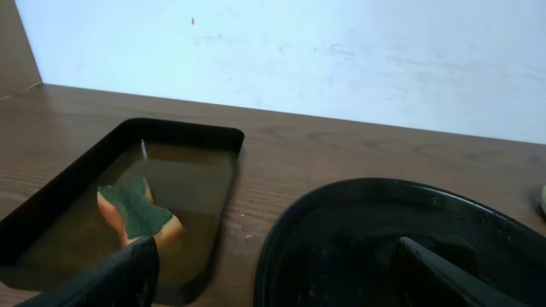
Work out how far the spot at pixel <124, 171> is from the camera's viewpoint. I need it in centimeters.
That's 37.7 cm.
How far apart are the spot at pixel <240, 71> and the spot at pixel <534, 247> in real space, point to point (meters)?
About 0.527 m apart.
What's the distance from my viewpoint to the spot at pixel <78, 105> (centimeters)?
It's roughly 54.2 cm from the lens.
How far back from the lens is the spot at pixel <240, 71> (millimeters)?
The camera is 564 mm from the spot at pixel <240, 71>.
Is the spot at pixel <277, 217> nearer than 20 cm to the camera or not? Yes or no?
No.
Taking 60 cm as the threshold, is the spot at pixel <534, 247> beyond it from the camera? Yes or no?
No.
